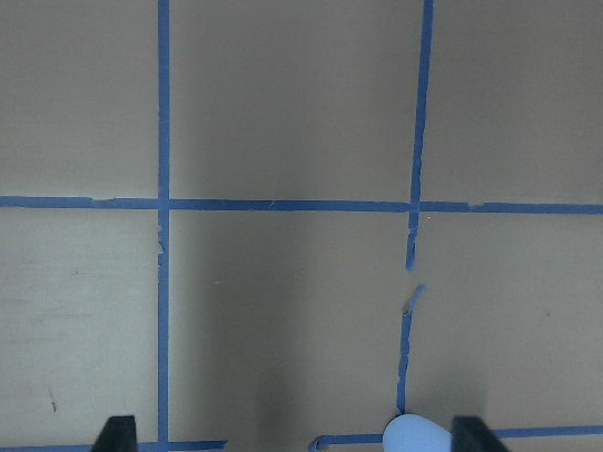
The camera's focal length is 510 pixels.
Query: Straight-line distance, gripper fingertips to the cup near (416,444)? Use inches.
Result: About 14.1in.
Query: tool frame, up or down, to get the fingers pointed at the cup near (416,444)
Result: Down.
